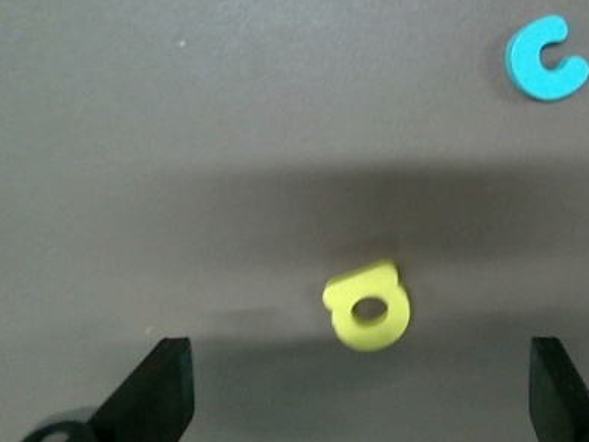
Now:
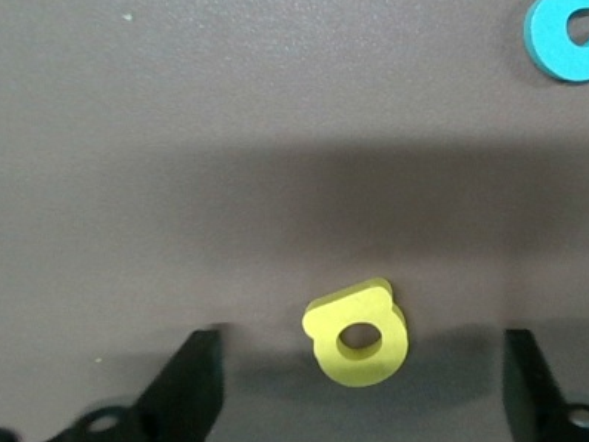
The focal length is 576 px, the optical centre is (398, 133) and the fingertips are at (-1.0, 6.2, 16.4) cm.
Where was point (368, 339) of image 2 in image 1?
[376, 311]
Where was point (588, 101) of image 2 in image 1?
[557, 115]
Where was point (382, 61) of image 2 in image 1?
[390, 81]
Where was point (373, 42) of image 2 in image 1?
[383, 65]
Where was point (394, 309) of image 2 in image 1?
[398, 286]
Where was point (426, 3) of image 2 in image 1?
[426, 35]
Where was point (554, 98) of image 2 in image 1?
[529, 113]
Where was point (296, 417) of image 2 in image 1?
[314, 378]
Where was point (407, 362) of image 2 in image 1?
[409, 331]
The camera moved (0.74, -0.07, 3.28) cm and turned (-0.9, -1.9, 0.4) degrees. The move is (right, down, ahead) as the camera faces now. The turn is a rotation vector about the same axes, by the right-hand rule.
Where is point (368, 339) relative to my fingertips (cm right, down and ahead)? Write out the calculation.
Same point in image 1: (376, 311)
Lens distortion: small
Without the rotation = (376, 311) rotated by (0.9, 1.9, -0.4) degrees = (396, 301)
Disparity in y = 301 - 339 = -38 px
Pixels from centre = 301 - 133 = 168 px
Depth = (focal length * move down - pixels from centre * move ahead) / disparity = (576 * (-0.07) - 168 * 3.28) / (-38) = (-40.32 - 551.04) / (-38) = -591.36 / (-38) = 15.6 cm
Right of the camera = (x - centre x) * depth / focal length = (368 - 398) * 15.6 / 576 = -0.8 cm
Down from the camera = (y - centre y) * depth / focal length = (339 - 133) * 15.6 / 576 = 5.6 cm
Offset = (right, down, depth) - fingertips = (-0.8, 5.6, 15.6) - (-1.0, 6.2, 16.4) = (0.2, -0.6, -0.8) cm
If I closed now, would that point be between the fingertips? yes
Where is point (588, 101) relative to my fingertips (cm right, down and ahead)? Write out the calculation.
Same point in image 1: (557, 115)
Lens distortion: small, but the shift is too small to rely on once the turn is undone
Depth ≈ 15.0 cm
Right of the camera = (x - centre x) * depth / focal length = (588 - 398) * 15.0 / 576 = 4.9 cm
Down from the camera = (y - centre y) * depth / focal length = (101 - 133) * 15.0 / 576 = -0.8 cm
Offset = (right, down, depth) - fingertips = (4.9, -0.8, 15.0) - (-1.0, 6.2, 16.4) = (5.9, -7.0, -1.4) cm
If I closed now, would that point be between the fingertips? no
